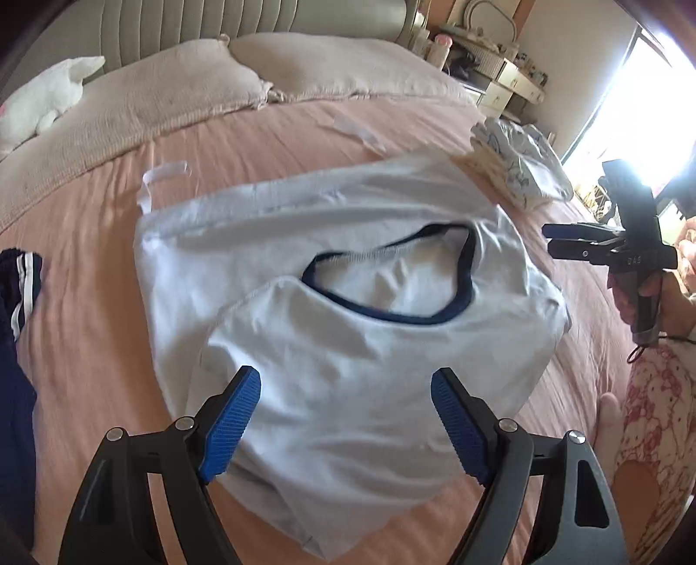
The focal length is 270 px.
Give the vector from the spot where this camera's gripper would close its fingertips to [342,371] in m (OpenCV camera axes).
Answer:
(-0.002, 0.015, 0.045)

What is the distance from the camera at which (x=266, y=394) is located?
0.155m

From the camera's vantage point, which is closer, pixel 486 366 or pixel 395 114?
pixel 486 366

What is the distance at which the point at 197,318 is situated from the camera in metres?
0.167

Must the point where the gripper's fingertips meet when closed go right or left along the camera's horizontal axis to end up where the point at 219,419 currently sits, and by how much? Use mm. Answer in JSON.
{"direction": "left", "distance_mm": 40}

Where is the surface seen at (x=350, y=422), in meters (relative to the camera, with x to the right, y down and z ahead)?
(0.003, 0.081, 0.161)

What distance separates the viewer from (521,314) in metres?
0.240

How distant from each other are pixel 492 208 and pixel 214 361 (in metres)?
0.355

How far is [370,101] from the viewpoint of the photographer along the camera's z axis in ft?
1.417

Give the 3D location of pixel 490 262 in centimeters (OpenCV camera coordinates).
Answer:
(16.0, -3.9, 26.6)

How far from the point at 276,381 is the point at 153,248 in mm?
154

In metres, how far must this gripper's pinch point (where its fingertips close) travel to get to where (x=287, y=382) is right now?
0.053

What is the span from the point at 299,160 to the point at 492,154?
0.944 ft

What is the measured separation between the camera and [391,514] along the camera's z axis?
5.24 inches

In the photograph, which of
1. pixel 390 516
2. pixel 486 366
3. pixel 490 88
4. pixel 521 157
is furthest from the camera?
pixel 490 88

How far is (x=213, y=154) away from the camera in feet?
0.831

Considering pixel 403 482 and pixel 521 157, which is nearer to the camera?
pixel 403 482

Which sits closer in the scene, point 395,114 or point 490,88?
point 395,114

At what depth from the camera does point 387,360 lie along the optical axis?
18.7 centimetres

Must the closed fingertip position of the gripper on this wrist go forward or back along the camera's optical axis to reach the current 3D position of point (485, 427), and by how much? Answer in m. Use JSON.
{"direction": "back", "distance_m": 0.063}

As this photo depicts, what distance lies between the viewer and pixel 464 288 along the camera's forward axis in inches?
9.18

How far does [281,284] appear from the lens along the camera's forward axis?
191mm

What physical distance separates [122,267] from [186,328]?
0.094 metres

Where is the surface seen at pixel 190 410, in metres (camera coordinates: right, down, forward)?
(-0.096, 0.071, 0.136)

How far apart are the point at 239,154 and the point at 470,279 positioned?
11.30 inches

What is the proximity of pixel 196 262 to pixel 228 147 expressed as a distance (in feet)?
0.574

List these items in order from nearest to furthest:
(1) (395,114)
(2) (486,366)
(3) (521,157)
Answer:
(2) (486,366) → (3) (521,157) → (1) (395,114)
